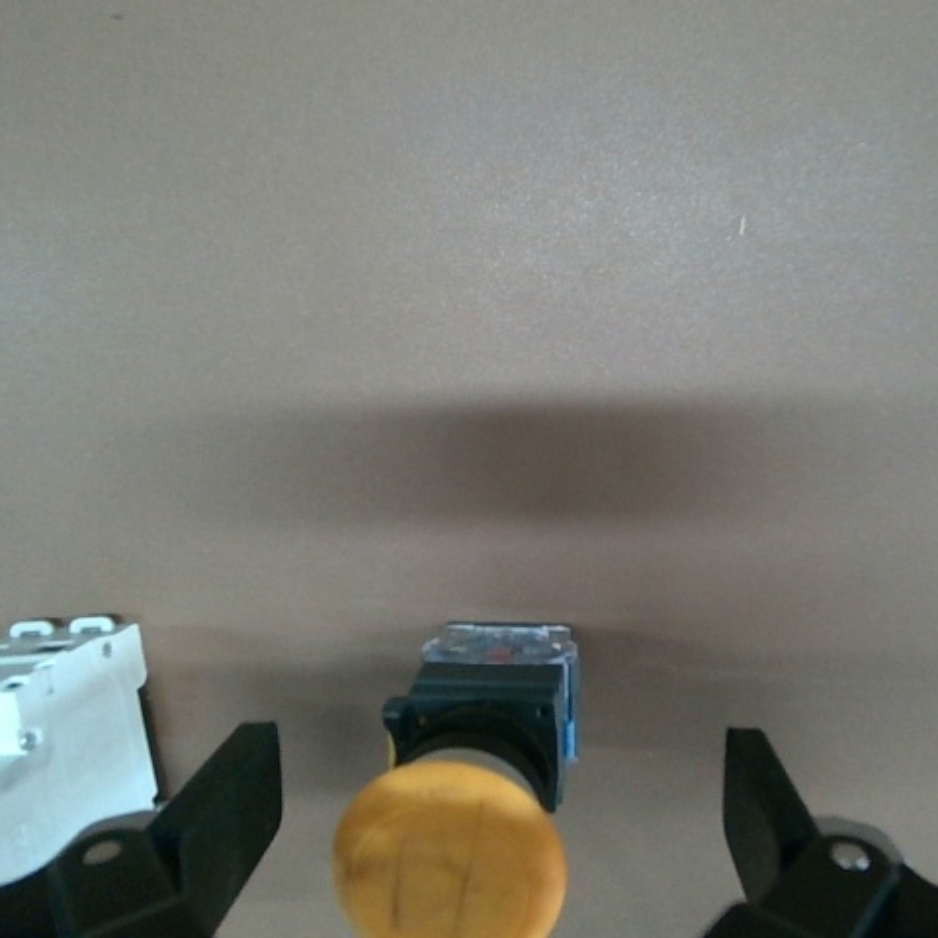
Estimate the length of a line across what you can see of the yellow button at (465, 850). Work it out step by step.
Actual span ≈ 3.7 cm
Opposite edges: (335, 850), (561, 850)
Apparent span = 561 - 335 = 226 px
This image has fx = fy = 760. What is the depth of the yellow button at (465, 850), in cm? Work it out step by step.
Distance = focal length * actual span / apparent span = 760 * 3.7 / 226 = 12.4 cm
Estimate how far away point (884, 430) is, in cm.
17.9
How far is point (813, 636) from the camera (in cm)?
18.9
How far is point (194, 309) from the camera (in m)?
0.186
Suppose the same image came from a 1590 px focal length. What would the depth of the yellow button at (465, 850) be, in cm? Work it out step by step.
Distance = focal length * actual span / apparent span = 1590 * 3.7 / 226 = 26.0 cm
